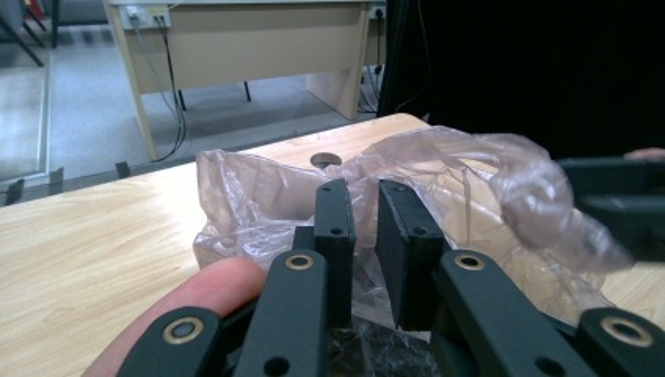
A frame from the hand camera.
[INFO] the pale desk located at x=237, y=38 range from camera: 150cm
